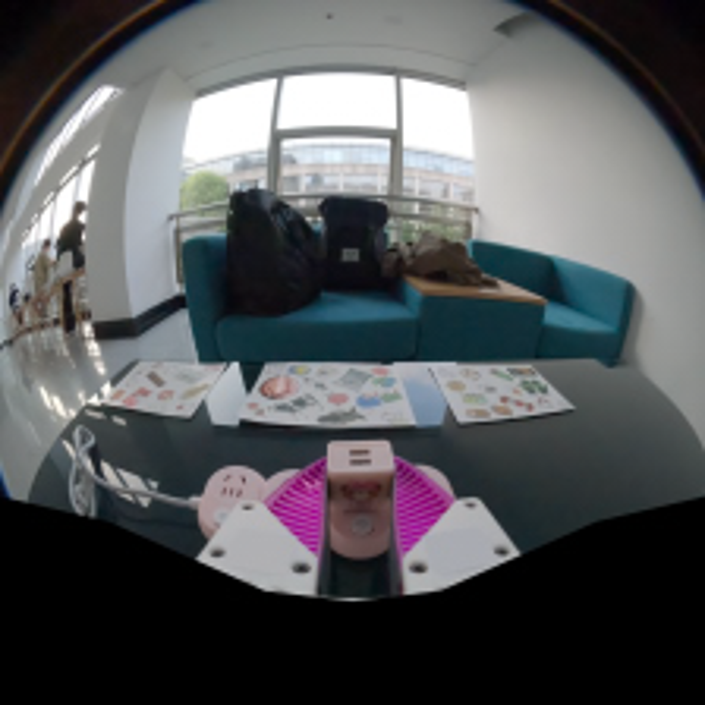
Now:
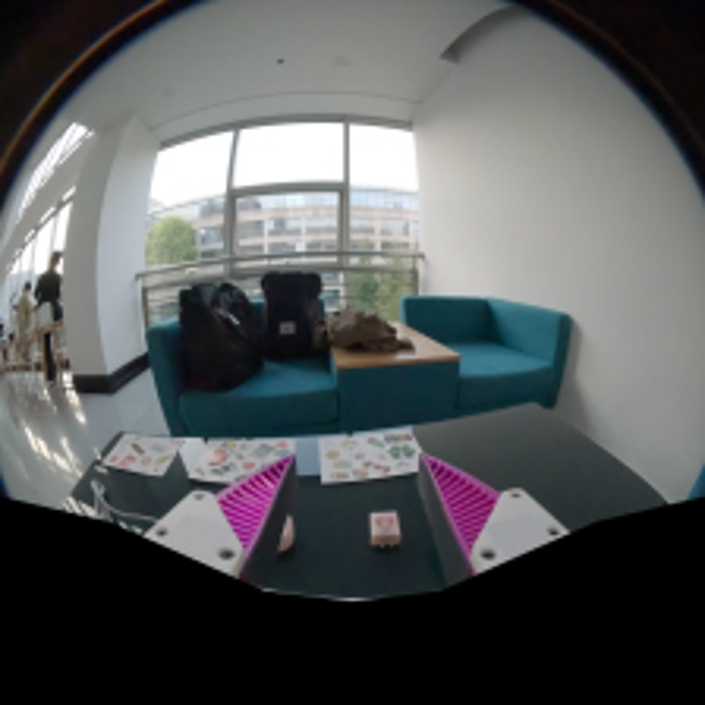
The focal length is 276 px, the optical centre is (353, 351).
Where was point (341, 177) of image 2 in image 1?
[394, 125]
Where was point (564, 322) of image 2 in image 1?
[629, 291]
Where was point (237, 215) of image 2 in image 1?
[281, 158]
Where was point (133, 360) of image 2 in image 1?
[161, 303]
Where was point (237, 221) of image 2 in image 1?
[280, 165]
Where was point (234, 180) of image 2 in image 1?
[278, 124]
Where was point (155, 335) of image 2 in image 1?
[194, 249]
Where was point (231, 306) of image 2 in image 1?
[288, 223]
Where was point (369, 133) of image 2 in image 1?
[422, 88]
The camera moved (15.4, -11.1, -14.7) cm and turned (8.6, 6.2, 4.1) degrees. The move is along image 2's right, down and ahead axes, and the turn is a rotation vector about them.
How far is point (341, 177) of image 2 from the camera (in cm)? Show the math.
Match in image 1: (394, 125)
Lens distortion: too large to triangulate
Depth: about 266.0 cm
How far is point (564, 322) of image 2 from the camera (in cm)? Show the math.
Match in image 1: (629, 291)
Lens distortion: too large to triangulate
Depth: about 102.4 cm
